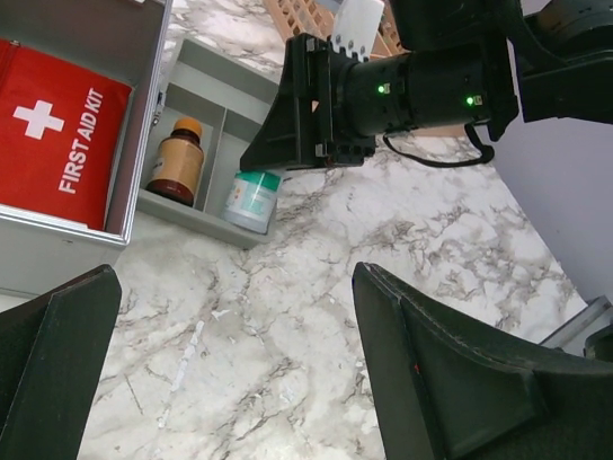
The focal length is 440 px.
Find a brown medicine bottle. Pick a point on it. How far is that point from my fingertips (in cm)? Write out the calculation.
Where the fingertips would meet: at (235, 272), depth ≈ 14.9 cm
Brown medicine bottle: at (180, 156), depth ≈ 40.8 cm
Ahead = object depth − fingertip depth = 40.8 − 14.9 = 25.9 cm
Right of the fingertips ≈ -6.3 cm
Down from the fingertips ≈ -7.5 cm
Total distance = √(ahead² + right² + down²) = √(25.9² + (-6.3)² + (-7.5)²) = 27.7 cm
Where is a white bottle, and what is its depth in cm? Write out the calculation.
Location: (250, 205)
Edges: (243, 227), (262, 172)
Size in pixels = √((262 − 243)² + (227 − 172)²) = 58 px
Real size ≈ 5.2 cm
Distance from the camera = focal length × real size ÷ size in pixels = 440 × 5.2 ÷ 58 = 39.4 cm
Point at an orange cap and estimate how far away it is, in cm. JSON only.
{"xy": [190, 124], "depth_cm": 43.9}
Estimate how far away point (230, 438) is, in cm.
34.6
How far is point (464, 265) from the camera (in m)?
0.597
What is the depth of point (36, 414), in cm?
9.2
